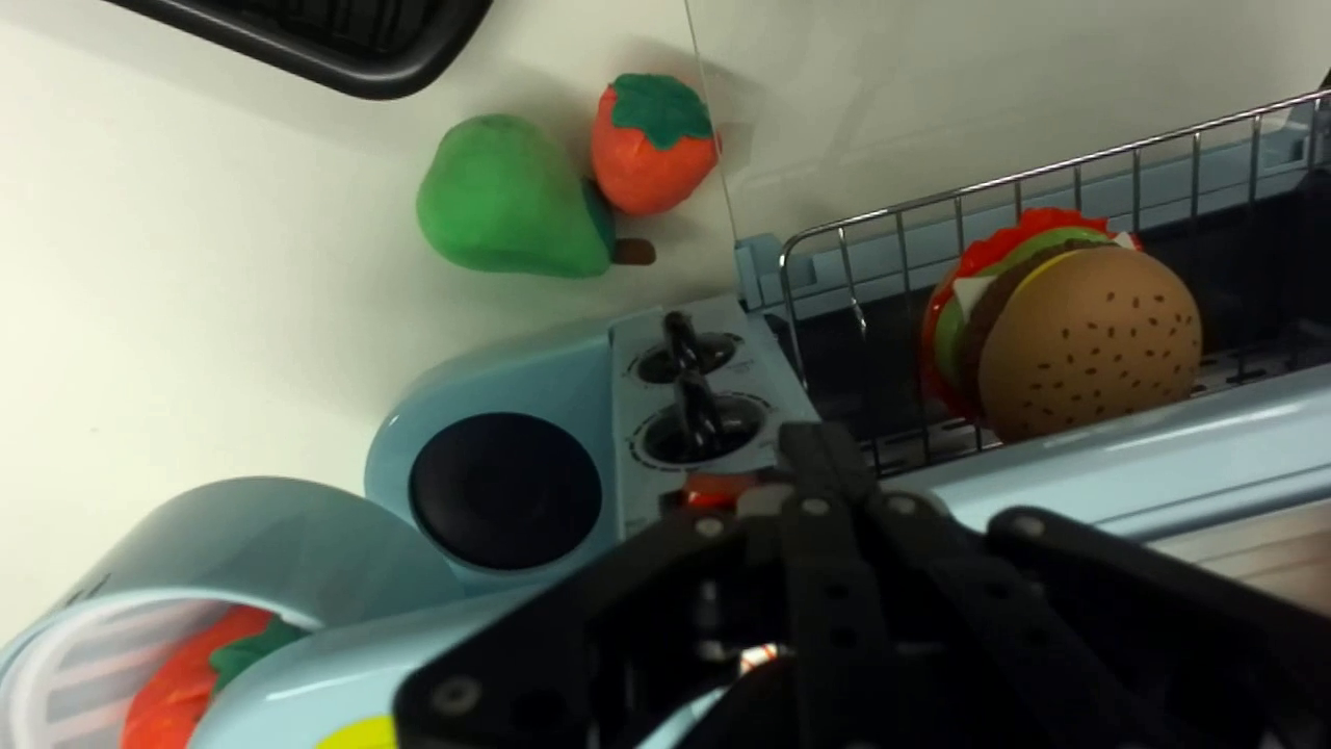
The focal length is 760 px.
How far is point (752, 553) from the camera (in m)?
0.123
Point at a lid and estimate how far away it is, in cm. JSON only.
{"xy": [894, 100], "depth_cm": 33.3}
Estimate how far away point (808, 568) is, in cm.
10.3
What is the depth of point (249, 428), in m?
0.378
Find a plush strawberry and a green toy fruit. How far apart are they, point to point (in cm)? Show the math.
Plush strawberry: pixel (653, 138), depth ~ 28.8 cm
Green toy fruit: pixel (511, 211), depth ~ 28.4 cm
Offset across the image ~ 6.0 cm
Depth offset = 28.8 - 28.4 = 0.4 cm
Distance = sqrt(offset across the image**2 + depth offset**2) = sqrt(6.0**2 + 0.4**2) = 6.0 cm
